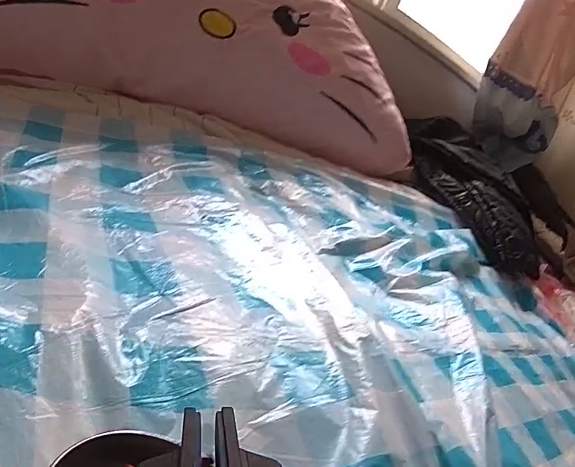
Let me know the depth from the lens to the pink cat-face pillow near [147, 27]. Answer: about 0.69 m
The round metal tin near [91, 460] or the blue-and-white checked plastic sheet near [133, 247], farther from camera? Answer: the blue-and-white checked plastic sheet
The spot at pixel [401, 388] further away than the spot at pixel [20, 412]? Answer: yes
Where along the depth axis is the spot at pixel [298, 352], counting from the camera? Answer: about 0.34 m
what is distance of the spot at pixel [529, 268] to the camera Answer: about 0.93 m
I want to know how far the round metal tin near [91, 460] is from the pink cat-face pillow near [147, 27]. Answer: about 0.72 m
